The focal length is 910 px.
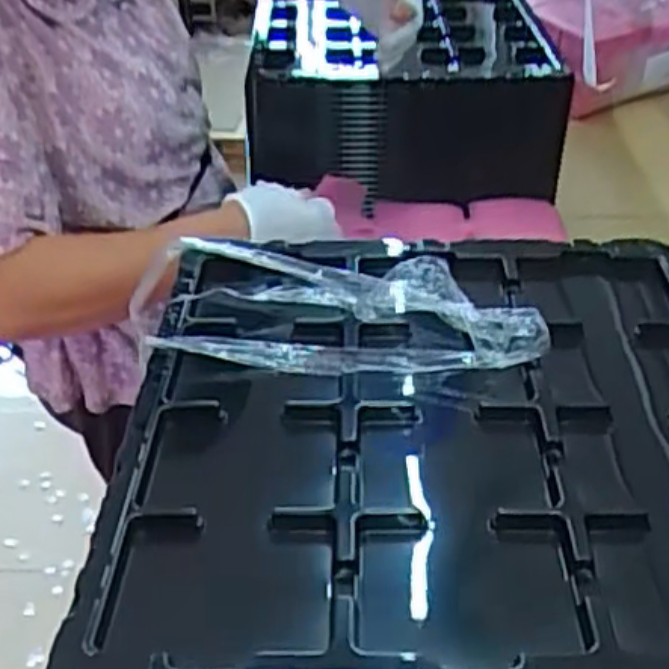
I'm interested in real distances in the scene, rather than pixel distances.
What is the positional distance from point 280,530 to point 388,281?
7.80 inches

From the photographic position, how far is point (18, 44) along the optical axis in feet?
2.721

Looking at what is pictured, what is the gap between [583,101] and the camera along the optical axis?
5.265ft

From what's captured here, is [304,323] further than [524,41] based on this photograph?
No

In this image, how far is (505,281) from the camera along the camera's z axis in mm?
620

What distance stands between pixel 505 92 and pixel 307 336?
0.542m

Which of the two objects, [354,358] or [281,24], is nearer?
[354,358]

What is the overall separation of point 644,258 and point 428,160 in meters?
0.426

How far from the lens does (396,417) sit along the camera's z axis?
49.3 cm

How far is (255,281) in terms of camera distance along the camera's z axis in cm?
61.6

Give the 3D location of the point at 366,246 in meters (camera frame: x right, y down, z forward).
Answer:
(0.022, -0.060, 0.631)

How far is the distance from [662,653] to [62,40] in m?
0.740

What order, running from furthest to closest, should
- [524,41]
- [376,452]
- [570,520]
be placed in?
[524,41]
[376,452]
[570,520]

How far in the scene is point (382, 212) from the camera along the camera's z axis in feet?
3.345

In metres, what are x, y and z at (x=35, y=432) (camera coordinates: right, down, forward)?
(-0.718, 0.237, 2.203)

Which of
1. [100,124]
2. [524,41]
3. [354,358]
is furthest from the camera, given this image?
[524,41]

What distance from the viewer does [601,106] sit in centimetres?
163.9

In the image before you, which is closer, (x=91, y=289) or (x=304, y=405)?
(x=304, y=405)

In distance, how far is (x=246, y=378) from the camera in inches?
21.45

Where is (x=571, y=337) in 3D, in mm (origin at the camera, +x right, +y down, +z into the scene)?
(148, 2, 565)

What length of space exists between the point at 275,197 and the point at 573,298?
1.172 feet

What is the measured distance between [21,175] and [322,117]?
0.334m

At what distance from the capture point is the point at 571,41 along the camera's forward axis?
165.4 cm
